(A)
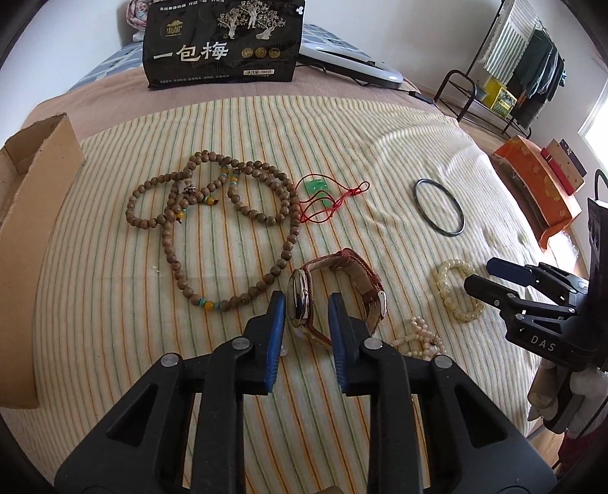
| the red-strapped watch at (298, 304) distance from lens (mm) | 118 |
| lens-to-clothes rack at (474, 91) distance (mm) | 1106 |
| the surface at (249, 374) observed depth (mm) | 64 |
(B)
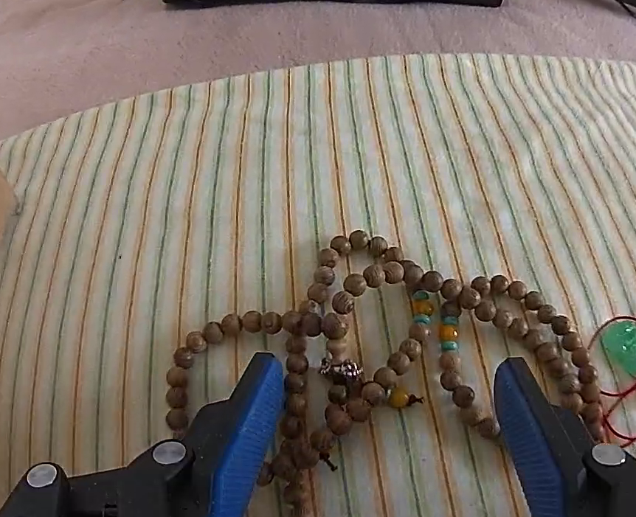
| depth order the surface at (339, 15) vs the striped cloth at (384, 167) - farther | surface at (339, 15) |
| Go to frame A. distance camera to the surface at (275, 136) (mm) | 214 |
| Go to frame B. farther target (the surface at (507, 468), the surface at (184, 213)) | surface at (184, 213) |
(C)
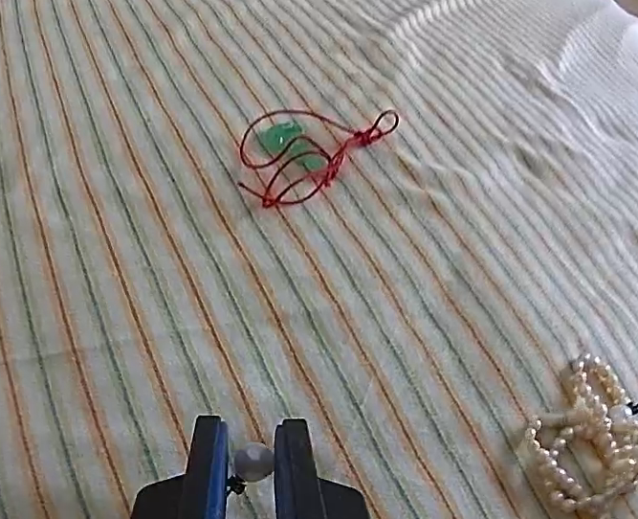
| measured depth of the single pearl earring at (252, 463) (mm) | 123 |
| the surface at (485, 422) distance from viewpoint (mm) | 161 |
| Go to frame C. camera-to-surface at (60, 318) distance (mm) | 151 |
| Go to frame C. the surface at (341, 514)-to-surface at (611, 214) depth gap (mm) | 147 |
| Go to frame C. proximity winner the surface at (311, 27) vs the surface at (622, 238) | surface at (622, 238) |
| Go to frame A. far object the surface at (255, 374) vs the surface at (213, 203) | surface at (213, 203) |
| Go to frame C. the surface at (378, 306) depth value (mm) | 177 |
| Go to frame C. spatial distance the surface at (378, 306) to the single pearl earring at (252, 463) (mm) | 70 |
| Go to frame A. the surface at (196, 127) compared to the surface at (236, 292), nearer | surface at (236, 292) |
